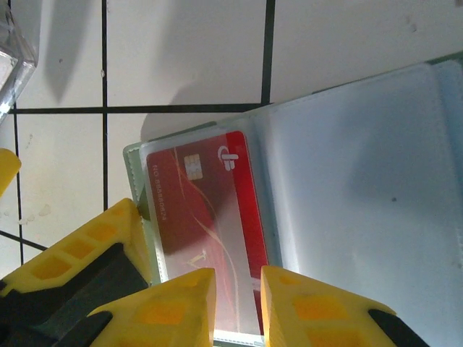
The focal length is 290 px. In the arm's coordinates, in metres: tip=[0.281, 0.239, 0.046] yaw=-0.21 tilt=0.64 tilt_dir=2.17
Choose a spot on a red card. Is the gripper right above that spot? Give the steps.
Red card: pixel (203, 191)
Going straight down, the gripper lands at: (267, 258)
Offset right in the picture ≈ -0.028 m
Offset up in the picture ≈ 0.027 m
Picture right, in the arm's axes = (cos(yaw), sin(yaw)) = (cos(-0.21), sin(-0.21)) = (0.978, -0.208)
Picture up, in the arm's axes = (-sin(yaw), cos(yaw)) = (0.208, 0.978)
Move = offset right × picture right + offset up × picture up = -0.028 × (0.978, -0.208) + 0.027 × (0.208, 0.978) = (-0.022, 0.032) m
New position = tip + move = (0.281, 0.239) + (-0.022, 0.032) = (0.259, 0.271) m
Distance to move = √((-0.022)² + 0.032²) = 0.039 m
Lined up (within 0.02 m)? 0.039 ≥ 0.02, so no
